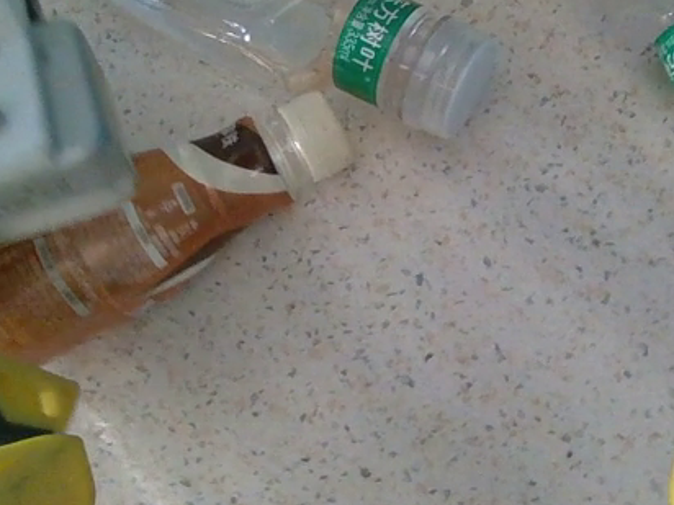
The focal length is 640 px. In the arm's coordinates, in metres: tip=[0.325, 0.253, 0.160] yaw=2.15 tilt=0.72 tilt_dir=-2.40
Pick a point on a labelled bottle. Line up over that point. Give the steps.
Labelled bottle: pixel (26, 299)
Spot straight below the gripper: (433, 419)
Gap right in the picture ~ -0.132 m
Gap up in the picture ~ 0.040 m
Picture right, in the arm's axes = (cos(yaw), sin(yaw)) = (cos(2.15), sin(2.15)) = (-0.547, 0.837)
Picture up, in the arm's axes = (-sin(yaw), cos(yaw)) = (-0.837, -0.547)
Move = gap right * picture right + gap up * picture up = -0.132 * (-0.547, 0.837) + 0.040 * (-0.837, -0.547) = (0.039, -0.132) m
Goal = tip + move = (0.325, 0.253) + (0.039, -0.132) = (0.364, 0.121) m
Distance to move = sqrt(0.039**2 + (-0.132)**2) = 0.138 m
Lined up before the move (within 0.02 m)? 0.138 >= 0.02, so no
